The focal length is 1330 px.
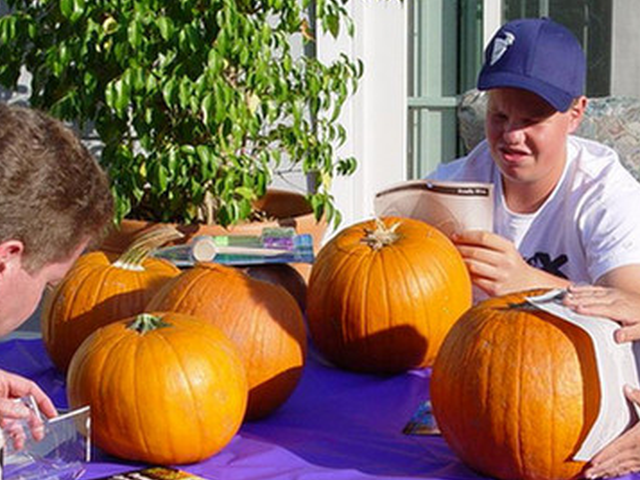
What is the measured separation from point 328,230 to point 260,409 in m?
2.96

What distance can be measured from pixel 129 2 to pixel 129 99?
0.31m

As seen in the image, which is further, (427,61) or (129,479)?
(427,61)

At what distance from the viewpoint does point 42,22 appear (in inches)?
185

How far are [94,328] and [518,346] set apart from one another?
89 centimetres

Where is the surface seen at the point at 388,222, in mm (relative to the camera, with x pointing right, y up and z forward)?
(131, 32, 2561)

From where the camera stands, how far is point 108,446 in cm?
207

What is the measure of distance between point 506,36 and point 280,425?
1.15m

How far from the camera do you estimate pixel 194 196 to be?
15.2 ft

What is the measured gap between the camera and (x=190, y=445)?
2025 mm

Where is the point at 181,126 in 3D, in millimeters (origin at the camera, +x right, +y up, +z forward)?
(-478, 394, 4684)

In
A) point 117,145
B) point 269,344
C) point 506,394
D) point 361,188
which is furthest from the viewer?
point 361,188

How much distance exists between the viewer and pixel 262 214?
491 centimetres

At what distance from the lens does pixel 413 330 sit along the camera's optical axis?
2.44 meters

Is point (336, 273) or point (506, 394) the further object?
point (336, 273)

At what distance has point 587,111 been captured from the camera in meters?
4.08

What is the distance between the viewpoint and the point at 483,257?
8.42ft

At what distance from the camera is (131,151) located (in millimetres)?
4616

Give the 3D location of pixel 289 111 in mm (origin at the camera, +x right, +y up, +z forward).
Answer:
(-108, 458, 4821)

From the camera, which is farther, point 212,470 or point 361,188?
point 361,188

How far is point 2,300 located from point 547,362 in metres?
0.77

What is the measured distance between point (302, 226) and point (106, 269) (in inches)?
84.3

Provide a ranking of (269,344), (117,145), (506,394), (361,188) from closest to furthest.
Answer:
1. (506,394)
2. (269,344)
3. (117,145)
4. (361,188)
